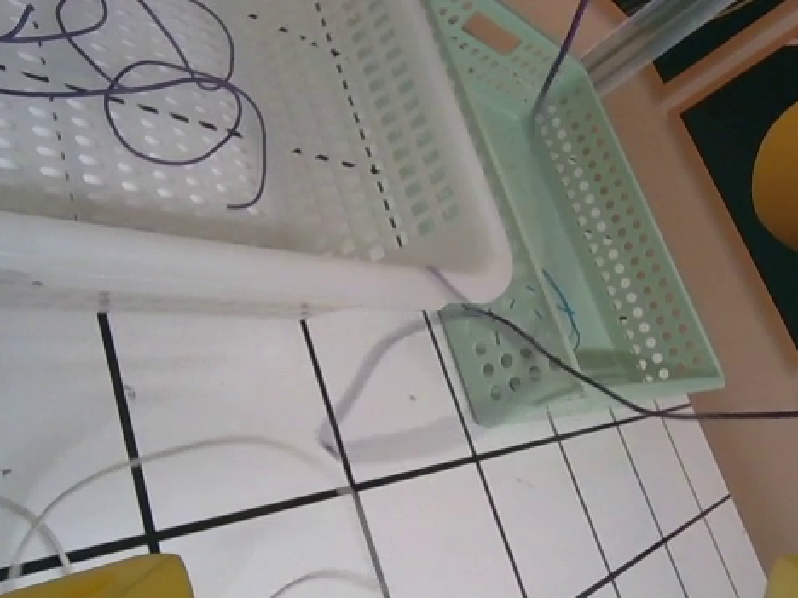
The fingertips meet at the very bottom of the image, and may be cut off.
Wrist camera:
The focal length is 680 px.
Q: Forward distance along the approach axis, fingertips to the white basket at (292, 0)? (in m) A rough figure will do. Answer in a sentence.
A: Moving straight along its axis, the tool tip reaches the level of the white basket after 0.36 m.
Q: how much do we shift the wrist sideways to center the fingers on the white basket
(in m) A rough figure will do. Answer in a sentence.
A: The lateral shift required before the jaws line up with the white basket is 0.11 m to the left.
